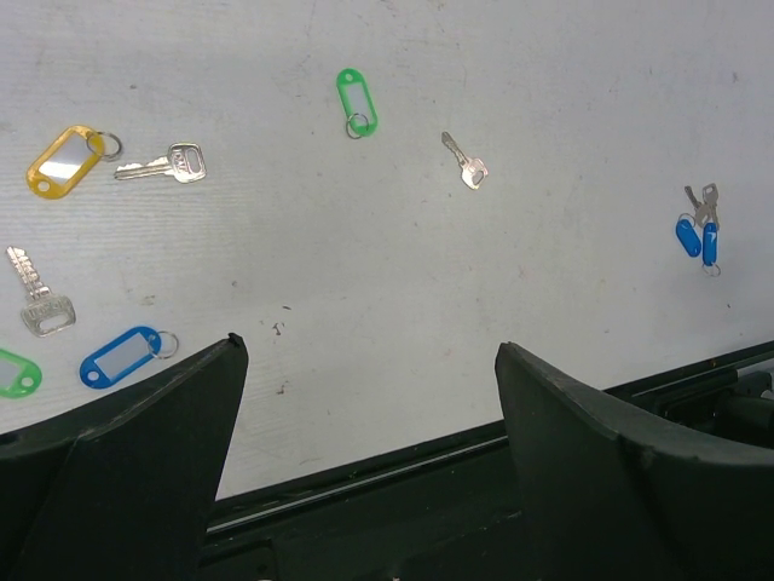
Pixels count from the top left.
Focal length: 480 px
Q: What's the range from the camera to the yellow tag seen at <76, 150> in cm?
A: 27.5
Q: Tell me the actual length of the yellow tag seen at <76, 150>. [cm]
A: 4.8
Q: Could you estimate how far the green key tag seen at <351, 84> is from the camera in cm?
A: 34.4
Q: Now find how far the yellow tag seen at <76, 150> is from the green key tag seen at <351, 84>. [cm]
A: 18.4
